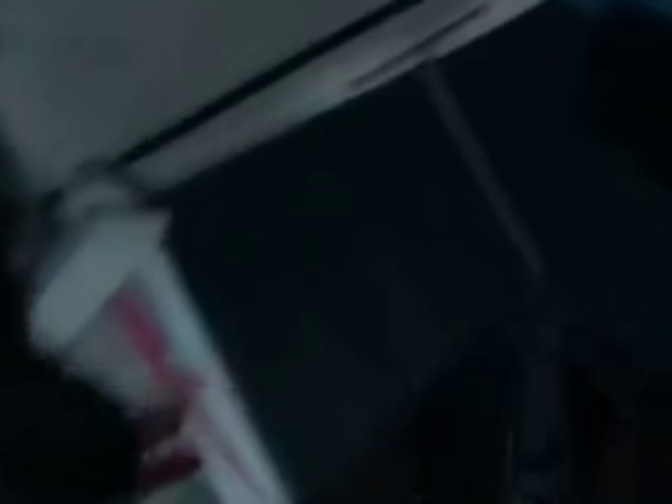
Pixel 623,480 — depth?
Roughly 7.4 centimetres.
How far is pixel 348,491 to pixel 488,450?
Best guess: 1.3 centimetres.
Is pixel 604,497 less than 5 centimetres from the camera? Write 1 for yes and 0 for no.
0
